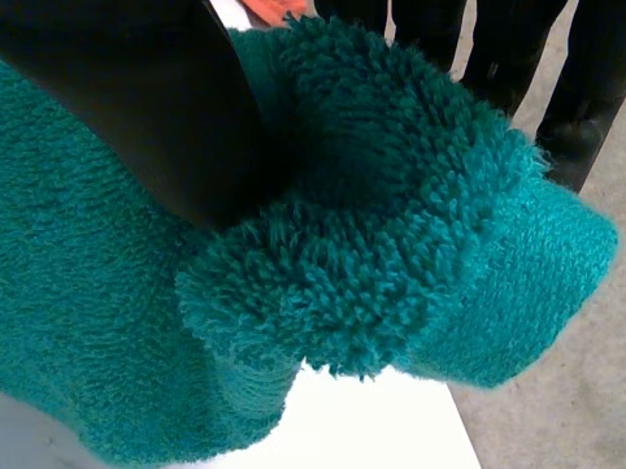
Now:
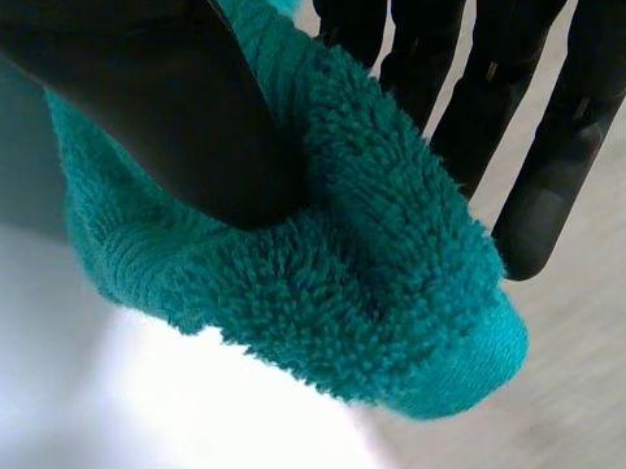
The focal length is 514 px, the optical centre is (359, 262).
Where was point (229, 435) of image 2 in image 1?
[392, 386]
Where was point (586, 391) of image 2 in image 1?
out of view
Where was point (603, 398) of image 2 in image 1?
out of view
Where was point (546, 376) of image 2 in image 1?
out of view
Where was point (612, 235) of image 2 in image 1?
out of view
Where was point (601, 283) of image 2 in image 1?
out of view
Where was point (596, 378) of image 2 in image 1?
out of view
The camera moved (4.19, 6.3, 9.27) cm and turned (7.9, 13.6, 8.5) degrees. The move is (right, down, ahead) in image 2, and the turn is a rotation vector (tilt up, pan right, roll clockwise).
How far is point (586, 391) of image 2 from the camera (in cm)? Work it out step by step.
Same point in image 1: out of view, so can't triangulate
Depth ≈ 50.7 cm
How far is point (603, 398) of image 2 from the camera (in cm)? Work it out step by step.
Same point in image 1: out of view, so can't triangulate
Depth ≈ 50.2 cm
